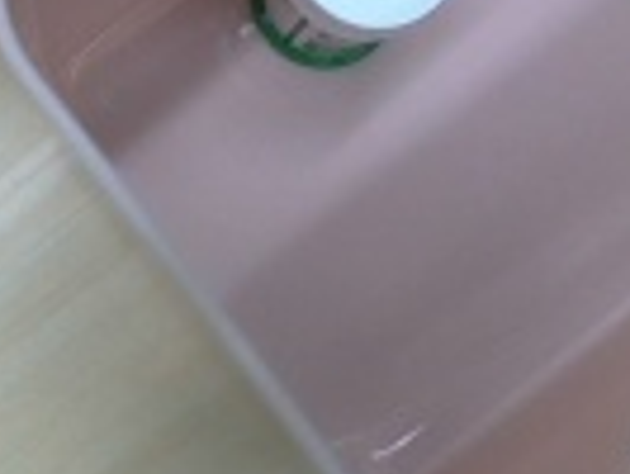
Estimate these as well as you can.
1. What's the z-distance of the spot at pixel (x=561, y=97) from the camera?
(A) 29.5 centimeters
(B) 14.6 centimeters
A
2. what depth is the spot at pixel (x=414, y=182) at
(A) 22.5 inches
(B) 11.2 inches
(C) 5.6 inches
B
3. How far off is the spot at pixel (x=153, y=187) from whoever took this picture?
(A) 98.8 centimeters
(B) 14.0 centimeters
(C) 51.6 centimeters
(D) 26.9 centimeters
D
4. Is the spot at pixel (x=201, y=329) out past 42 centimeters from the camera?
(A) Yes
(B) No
B
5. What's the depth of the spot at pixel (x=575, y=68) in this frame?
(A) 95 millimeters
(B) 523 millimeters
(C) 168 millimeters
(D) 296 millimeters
D
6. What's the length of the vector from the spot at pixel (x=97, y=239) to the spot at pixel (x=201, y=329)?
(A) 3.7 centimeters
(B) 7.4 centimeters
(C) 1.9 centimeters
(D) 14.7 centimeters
A
